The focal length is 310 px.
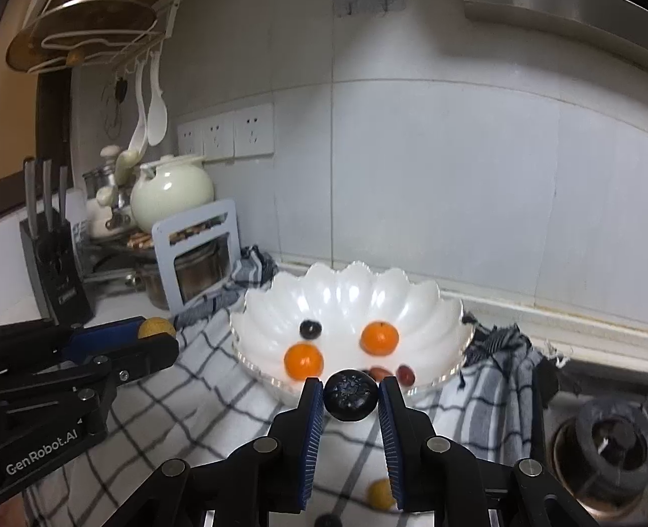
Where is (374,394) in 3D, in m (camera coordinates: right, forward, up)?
(0.019, 0.113, -0.051)

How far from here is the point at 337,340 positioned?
1.319 ft

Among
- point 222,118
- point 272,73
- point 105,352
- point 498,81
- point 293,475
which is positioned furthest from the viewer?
point 222,118

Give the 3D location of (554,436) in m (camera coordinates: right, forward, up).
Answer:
(0.238, 0.215, -0.173)

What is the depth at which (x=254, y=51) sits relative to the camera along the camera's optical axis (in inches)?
17.81

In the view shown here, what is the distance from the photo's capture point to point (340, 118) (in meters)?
0.44

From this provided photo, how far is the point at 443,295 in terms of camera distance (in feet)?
1.47

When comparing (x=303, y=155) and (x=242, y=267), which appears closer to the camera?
(x=303, y=155)

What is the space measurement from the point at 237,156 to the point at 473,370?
20.45 inches

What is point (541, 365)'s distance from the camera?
0.834 feet

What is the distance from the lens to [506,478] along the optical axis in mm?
54

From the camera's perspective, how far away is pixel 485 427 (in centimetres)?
24.4

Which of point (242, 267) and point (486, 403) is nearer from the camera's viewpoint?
point (486, 403)

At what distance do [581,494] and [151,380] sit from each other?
477 millimetres

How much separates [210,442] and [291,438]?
0.24m

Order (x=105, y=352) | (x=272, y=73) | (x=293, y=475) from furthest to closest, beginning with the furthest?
(x=272, y=73), (x=105, y=352), (x=293, y=475)

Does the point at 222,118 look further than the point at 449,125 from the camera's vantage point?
Yes

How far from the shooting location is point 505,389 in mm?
290

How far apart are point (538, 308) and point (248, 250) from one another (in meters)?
0.50

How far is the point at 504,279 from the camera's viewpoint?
408mm

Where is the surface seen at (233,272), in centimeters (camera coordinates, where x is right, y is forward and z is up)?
(-16.7, 55.2, -1.3)

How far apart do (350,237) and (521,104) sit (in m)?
0.34

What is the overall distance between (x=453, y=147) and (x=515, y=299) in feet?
0.81
